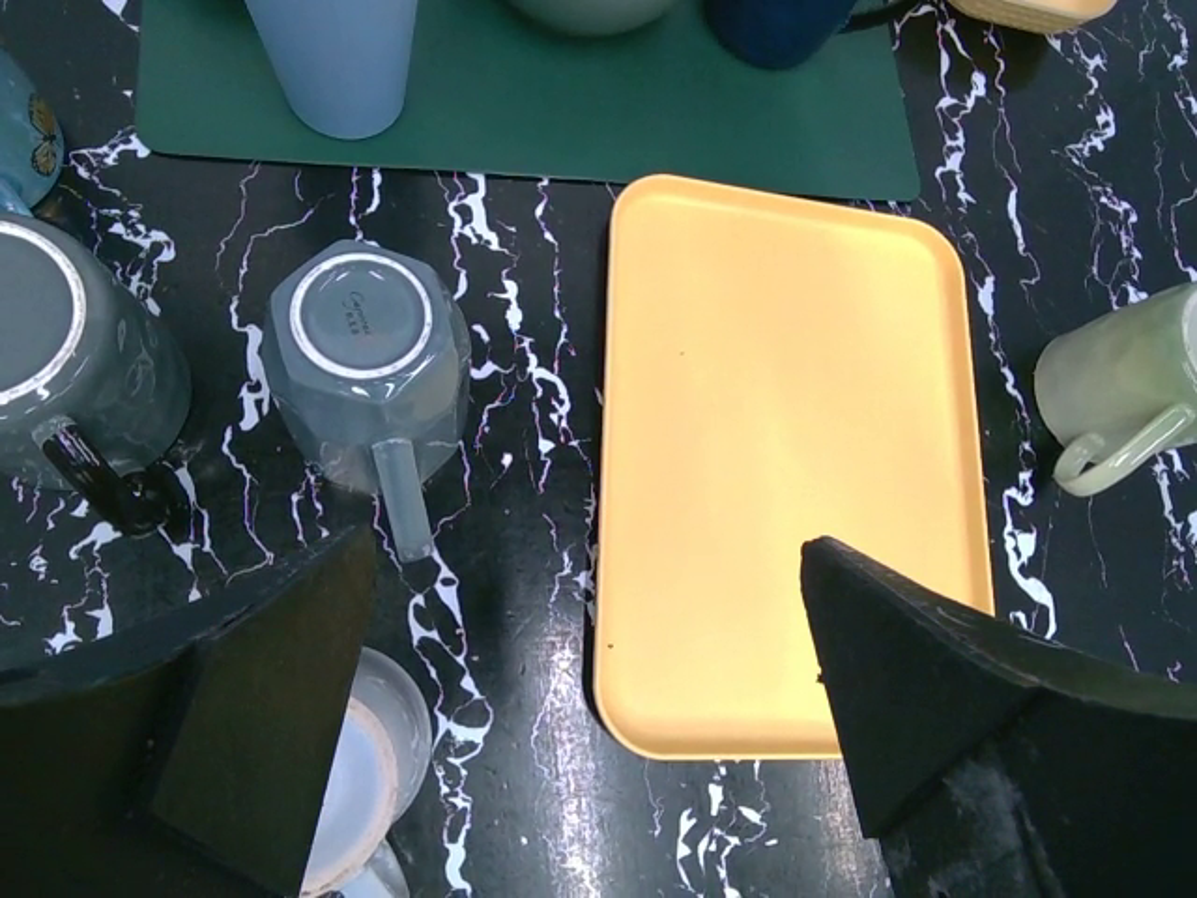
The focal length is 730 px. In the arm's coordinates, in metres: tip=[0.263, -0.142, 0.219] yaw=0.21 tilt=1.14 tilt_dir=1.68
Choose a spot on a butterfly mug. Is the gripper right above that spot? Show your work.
Butterfly mug: at (30, 139)
Going straight down, the gripper lands at: (492, 604)
Gap right in the image ≈ -0.217 m
Gap up in the image ≈ 0.195 m
Image right, in the arm's axes = (cos(yaw), sin(yaw)) = (cos(0.21), sin(0.21)) = (0.978, 0.208)
Image up, in the arm's axes = (-sin(yaw), cos(yaw)) = (-0.208, 0.978)
Move = gap right × image right + gap up × image up = -0.217 × (0.978, 0.208) + 0.195 × (-0.208, 0.978) = (-0.253, 0.146) m
Goal = tip + move = (0.263, -0.142) + (-0.253, 0.146) = (0.010, 0.004) m
Length of the move = √((-0.253)² + 0.146²) = 0.292 m
Lined up (within 0.02 m)? 0.292 ≥ 0.02, so no
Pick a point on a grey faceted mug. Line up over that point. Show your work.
Grey faceted mug: at (363, 337)
Going straight down, the gripper lands at: (492, 604)
Gap right in the image ≈ -0.059 m
Gap up in the image ≈ 0.082 m
Image right, in the arm's axes = (cos(yaw), sin(yaw)) = (cos(0.21), sin(0.21)) = (0.978, 0.208)
Image up, in the arm's axes = (-sin(yaw), cos(yaw)) = (-0.208, 0.978)
Move = gap right × image right + gap up × image up = -0.059 × (0.978, 0.208) + 0.082 × (-0.208, 0.978) = (-0.075, 0.068) m
Goal = tip + move = (0.263, -0.142) + (-0.075, 0.068) = (0.188, -0.074) m
Length of the move = √((-0.075)² + 0.068²) = 0.101 m
Lined up before moving (within 0.02 m)? 0.101 ≥ 0.02, so no
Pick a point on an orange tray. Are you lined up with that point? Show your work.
Orange tray: at (792, 403)
Going straight down, the gripper lands at: (492, 604)
Gap right in the image ≈ 0.158 m
Gap up in the image ≈ 0.115 m
Image right, in the arm's axes = (cos(yaw), sin(yaw)) = (cos(0.21), sin(0.21)) = (0.978, 0.208)
Image up, in the arm's axes = (-sin(yaw), cos(yaw)) = (-0.208, 0.978)
Move = gap right × image right + gap up × image up = 0.158 × (0.978, 0.208) + 0.115 × (-0.208, 0.978) = (0.131, 0.145) m
Goal = tip + move = (0.263, -0.142) + (0.131, 0.145) = (0.394, 0.003) m
Length of the move = √(0.131² + 0.145²) = 0.195 m
Lined up (within 0.02 m)? 0.195 ≥ 0.02, so no
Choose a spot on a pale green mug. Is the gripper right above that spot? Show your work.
Pale green mug: at (1115, 382)
Going straight down, the gripper lands at: (492, 604)
Gap right in the image ≈ 0.328 m
Gap up in the image ≈ 0.125 m
Image right, in the arm's axes = (cos(yaw), sin(yaw)) = (cos(0.21), sin(0.21)) = (0.978, 0.208)
Image up, in the arm's axes = (-sin(yaw), cos(yaw)) = (-0.208, 0.978)
Move = gap right × image right + gap up × image up = 0.328 × (0.978, 0.208) + 0.125 × (-0.208, 0.978) = (0.295, 0.190) m
Goal = tip + move = (0.263, -0.142) + (0.295, 0.190) = (0.558, 0.048) m
Length of the move = √(0.295² + 0.190²) = 0.351 m
Lined up (within 0.02 m)? 0.351 ≥ 0.02, so no
